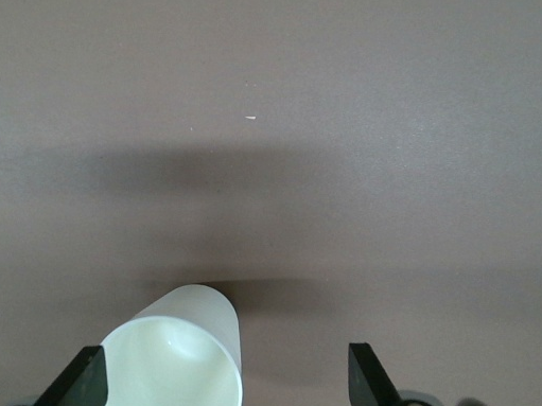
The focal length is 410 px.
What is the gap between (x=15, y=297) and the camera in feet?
0.937

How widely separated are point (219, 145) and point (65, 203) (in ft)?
0.376

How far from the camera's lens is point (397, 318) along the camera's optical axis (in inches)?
10.59

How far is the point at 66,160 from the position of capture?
273 mm

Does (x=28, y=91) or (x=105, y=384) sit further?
(x=28, y=91)

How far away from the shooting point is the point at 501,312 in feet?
0.866

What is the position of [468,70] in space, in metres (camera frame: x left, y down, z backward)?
(-0.119, -0.080, -0.250)

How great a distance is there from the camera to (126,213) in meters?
0.274

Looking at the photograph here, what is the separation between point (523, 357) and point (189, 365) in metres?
0.216

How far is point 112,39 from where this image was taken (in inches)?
10.33

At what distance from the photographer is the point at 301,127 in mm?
260

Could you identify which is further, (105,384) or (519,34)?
(519,34)

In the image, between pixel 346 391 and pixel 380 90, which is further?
pixel 346 391

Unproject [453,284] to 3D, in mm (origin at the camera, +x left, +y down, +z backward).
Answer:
(-115, 52, -264)

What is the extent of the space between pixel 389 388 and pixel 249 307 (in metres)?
0.165

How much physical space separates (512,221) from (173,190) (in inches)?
8.47

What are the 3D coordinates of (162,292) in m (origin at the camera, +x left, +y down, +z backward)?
(0.074, 0.061, -0.278)

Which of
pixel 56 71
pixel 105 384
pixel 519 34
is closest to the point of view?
pixel 105 384

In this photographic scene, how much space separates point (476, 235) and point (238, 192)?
0.152 m

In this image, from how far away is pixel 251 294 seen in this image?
10.78 inches

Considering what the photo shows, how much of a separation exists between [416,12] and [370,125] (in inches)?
2.84

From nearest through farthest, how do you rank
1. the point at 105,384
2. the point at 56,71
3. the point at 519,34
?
the point at 105,384
the point at 519,34
the point at 56,71

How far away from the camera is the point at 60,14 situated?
0.263m
